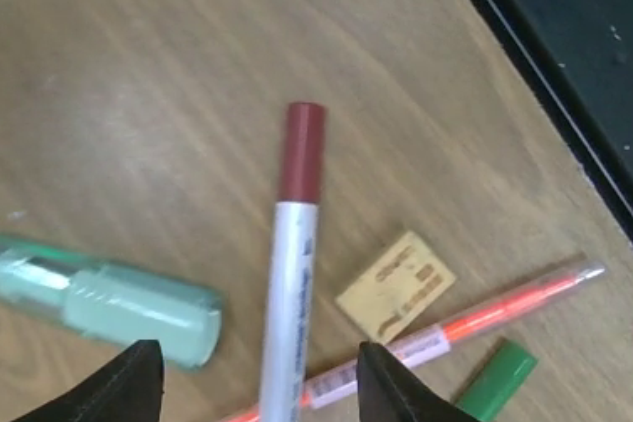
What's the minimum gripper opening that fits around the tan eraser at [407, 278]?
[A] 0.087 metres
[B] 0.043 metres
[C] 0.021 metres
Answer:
C
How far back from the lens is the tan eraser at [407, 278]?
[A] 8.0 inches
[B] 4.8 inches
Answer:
A
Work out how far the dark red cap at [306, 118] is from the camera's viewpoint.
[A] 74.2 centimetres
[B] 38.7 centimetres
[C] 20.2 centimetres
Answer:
C
